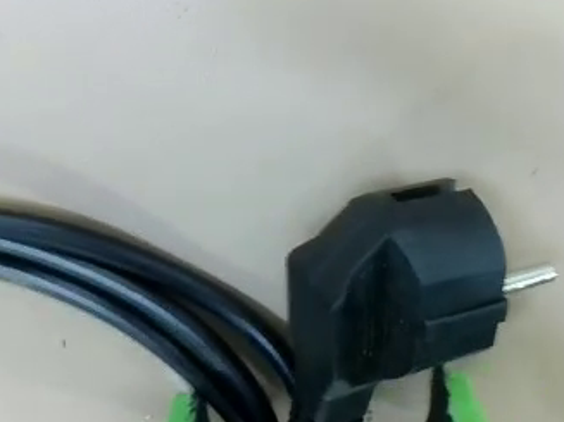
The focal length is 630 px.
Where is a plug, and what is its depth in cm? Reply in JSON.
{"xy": [401, 285], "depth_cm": 10.9}
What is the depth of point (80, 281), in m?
0.14
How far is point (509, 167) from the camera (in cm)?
12.9
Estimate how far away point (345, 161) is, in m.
0.13
